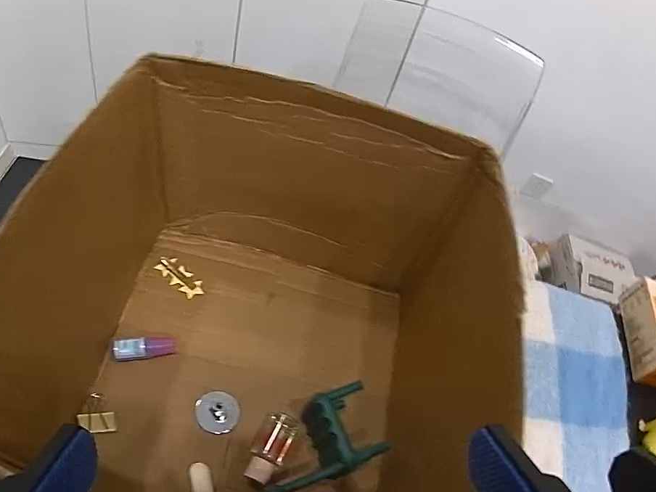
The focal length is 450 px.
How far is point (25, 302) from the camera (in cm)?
23.3
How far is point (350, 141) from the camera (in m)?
0.329
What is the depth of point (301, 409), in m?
0.383
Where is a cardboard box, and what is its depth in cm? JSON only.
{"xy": [342, 233], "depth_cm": 41.8}
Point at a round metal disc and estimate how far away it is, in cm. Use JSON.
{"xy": [218, 413], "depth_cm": 36.9}
